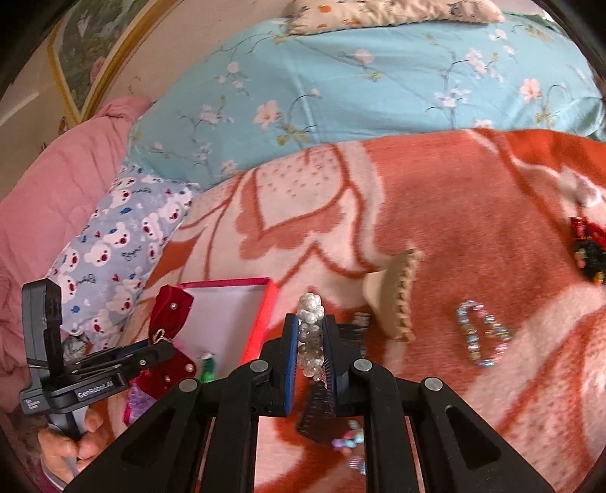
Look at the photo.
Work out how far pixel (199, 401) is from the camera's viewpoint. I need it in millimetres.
Pixel (199, 401) sits about 58 mm away.

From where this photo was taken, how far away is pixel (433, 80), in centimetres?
Roughly 28.9 cm.

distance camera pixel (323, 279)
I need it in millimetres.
Roughly 320 mm.

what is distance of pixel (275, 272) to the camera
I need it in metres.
Roughly 0.356 m from the viewpoint.

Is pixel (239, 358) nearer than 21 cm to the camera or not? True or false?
false

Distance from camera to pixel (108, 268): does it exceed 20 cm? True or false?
true

